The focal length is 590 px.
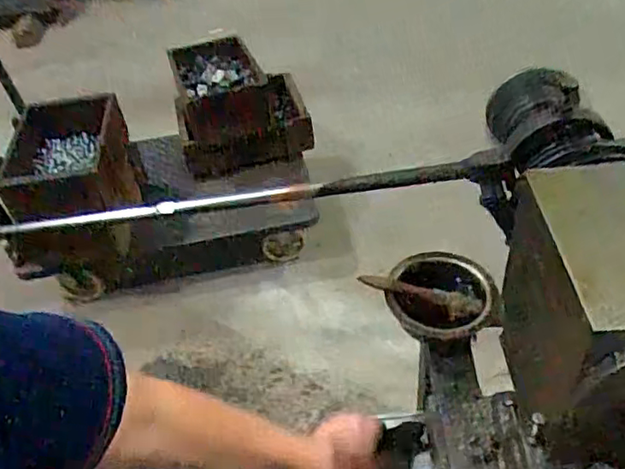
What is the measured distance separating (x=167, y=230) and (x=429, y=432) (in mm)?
1244

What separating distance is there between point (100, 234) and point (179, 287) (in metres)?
0.300

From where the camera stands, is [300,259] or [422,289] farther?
[300,259]

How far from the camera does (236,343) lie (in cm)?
171.0

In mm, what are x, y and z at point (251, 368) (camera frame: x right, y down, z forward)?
(-169, 373, 1655)

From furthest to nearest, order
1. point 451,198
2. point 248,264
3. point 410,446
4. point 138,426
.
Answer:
point 248,264
point 451,198
point 410,446
point 138,426

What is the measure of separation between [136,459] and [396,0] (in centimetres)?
37.4

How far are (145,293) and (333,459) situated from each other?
1.388 metres

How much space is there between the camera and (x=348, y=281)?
183.2cm

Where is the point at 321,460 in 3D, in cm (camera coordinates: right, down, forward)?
(0.9, 21.6, 56.5)

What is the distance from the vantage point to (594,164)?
510 mm

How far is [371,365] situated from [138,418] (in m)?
1.264

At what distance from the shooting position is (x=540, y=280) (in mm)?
620

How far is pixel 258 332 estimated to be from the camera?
172.7cm

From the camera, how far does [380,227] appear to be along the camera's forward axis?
176.0 cm

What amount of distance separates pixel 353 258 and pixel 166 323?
606 mm

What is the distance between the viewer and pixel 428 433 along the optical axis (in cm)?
68.4

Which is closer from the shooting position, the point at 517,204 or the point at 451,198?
the point at 517,204

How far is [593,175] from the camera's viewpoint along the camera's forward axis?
0.517 meters

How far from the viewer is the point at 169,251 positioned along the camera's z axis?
1.949 m

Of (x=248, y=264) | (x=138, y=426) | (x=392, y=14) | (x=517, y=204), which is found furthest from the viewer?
(x=248, y=264)

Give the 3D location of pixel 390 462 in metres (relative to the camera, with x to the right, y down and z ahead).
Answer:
(0.087, 0.254, 0.660)

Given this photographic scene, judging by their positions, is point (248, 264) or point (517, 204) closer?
point (517, 204)
